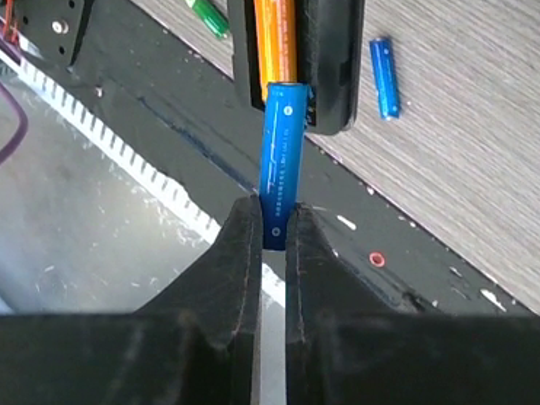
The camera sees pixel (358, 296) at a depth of 0.086 m.
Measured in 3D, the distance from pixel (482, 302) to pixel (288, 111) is 0.241 m.
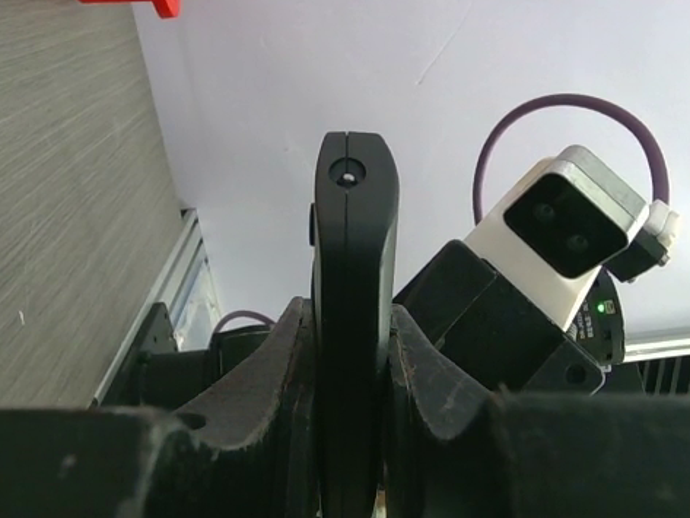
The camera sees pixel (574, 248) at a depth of 0.229 m.
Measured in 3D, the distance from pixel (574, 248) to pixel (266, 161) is 0.554 m.
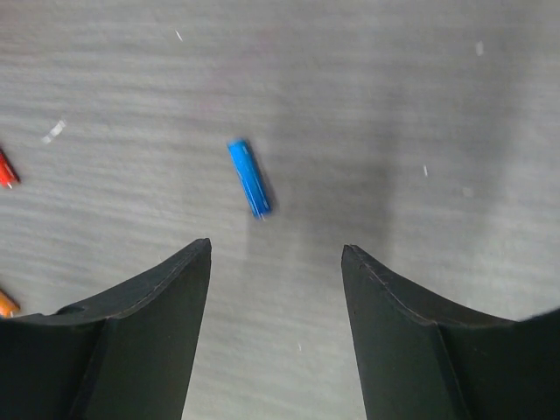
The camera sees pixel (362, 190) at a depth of 0.173 m.
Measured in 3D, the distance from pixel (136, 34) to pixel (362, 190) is 0.159 m.
